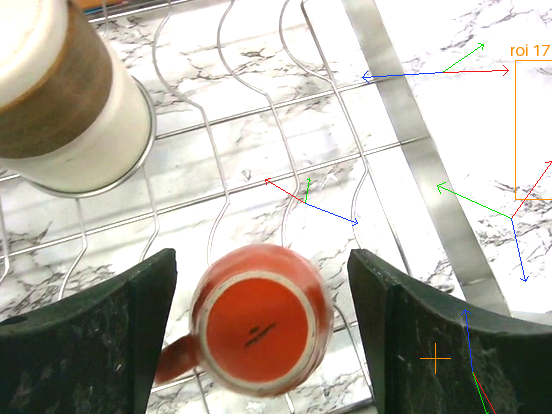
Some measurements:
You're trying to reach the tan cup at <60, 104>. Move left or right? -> left
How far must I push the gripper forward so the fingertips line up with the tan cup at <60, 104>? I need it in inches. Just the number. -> 0.8
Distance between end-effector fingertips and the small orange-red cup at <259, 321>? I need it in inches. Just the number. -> 1.7
